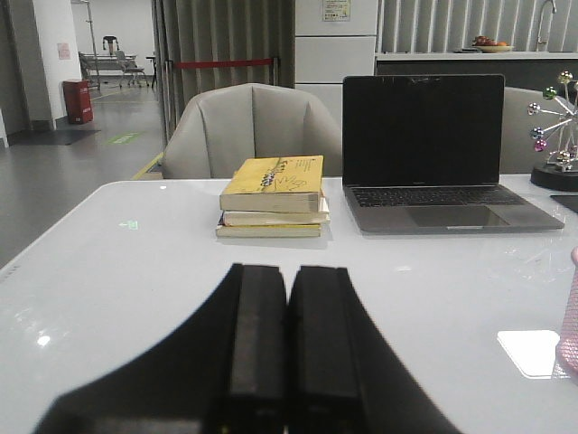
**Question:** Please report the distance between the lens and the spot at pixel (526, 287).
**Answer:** 513 millimeters

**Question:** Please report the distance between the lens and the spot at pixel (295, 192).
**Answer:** 632 millimeters

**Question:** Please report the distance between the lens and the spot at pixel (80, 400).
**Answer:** 63 millimeters

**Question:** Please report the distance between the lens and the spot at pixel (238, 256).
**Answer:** 595 millimeters

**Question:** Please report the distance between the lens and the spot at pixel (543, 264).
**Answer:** 565 millimeters

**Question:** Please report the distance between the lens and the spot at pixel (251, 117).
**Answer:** 1210 millimeters

